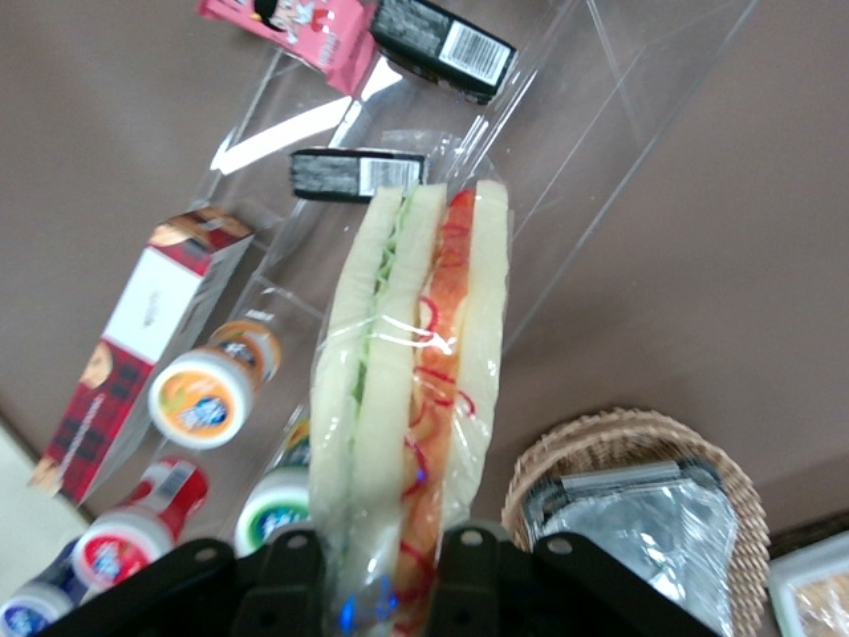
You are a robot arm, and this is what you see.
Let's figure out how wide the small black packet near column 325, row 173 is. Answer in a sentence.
Width-wise, the small black packet near column 325, row 173 comes in at 28mm.
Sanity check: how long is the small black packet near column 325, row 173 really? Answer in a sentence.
The span of the small black packet near column 325, row 173 along its longest direction is 74mm.
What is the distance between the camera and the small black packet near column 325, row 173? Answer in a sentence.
Looking through the camera, the small black packet near column 325, row 173 is about 279mm away.
